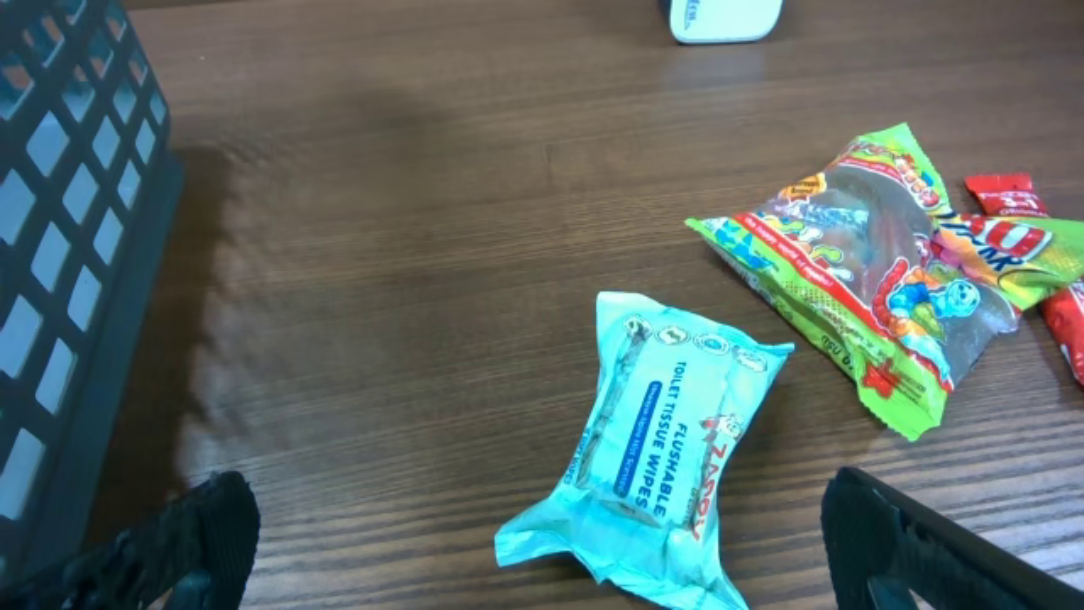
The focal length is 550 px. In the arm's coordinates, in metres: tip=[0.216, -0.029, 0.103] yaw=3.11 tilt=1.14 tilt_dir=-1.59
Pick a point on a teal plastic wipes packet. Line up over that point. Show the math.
Teal plastic wipes packet: at (627, 515)
Where the gripper would land: below the image
Offset right in the image ≈ 0.025 m
Offset up in the image ≈ 0.024 m
Image right, in the arm's axes = (cos(yaw), sin(yaw)) = (cos(3.11), sin(3.11)) = (-1.000, 0.032)
Image up, in the arm's axes = (-sin(yaw), cos(yaw)) = (-0.032, -1.000)
Move = offset right · image right + offset up · image up = 0.025 · (-1.000, 0.032) + 0.024 · (-0.032, -1.000) = (-0.026, -0.023) m
New position = tip + move = (0.216, -0.029) + (-0.026, -0.023) = (0.190, -0.052) m
Distance to move = √((-0.026)² + (-0.023)²) = 0.035 m
Lined up before moving (within 0.02 m)? 0.035 ≥ 0.02, so no
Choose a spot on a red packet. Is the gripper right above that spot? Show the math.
Red packet: at (1006, 195)
Where the gripper would land: below the image
Offset right in the image ≈ 0.265 m
Offset up in the image ≈ 0.217 m
Image right, in the arm's axes = (cos(yaw), sin(yaw)) = (cos(3.11), sin(3.11)) = (-1.000, 0.032)
Image up, in the arm's axes = (-sin(yaw), cos(yaw)) = (-0.032, -1.000)
Move = offset right · image right + offset up · image up = 0.265 · (-1.000, 0.032) + 0.217 · (-0.032, -1.000) = (-0.272, -0.209) m
New position = tip + move = (0.216, -0.029) + (-0.272, -0.209) = (-0.056, -0.238) m
Distance to move = √((-0.272)² + (-0.209)²) = 0.343 m
Lined up (within 0.02 m)? 0.343 ≥ 0.02, so no
